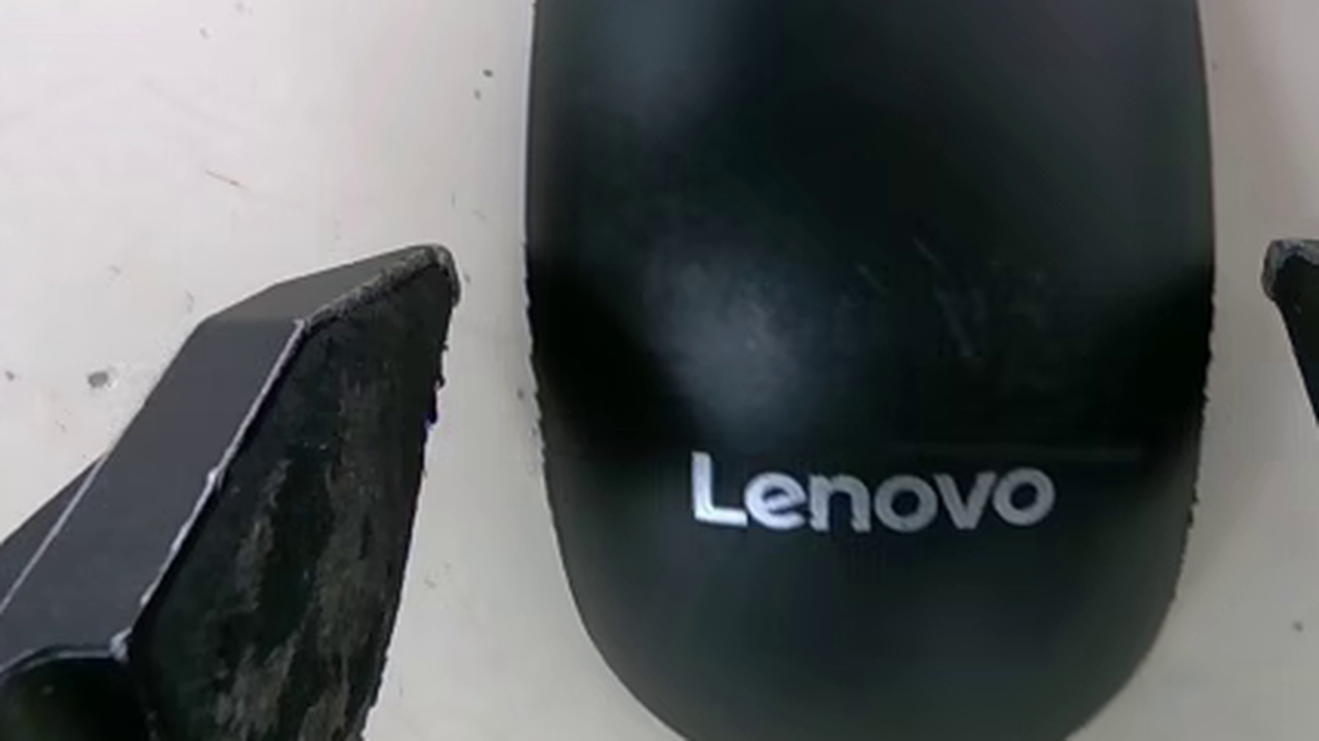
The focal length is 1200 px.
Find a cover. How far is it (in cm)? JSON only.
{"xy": [868, 155], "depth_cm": 9.4}
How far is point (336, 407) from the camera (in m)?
0.08
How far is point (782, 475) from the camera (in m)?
0.09
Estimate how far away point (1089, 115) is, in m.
0.10
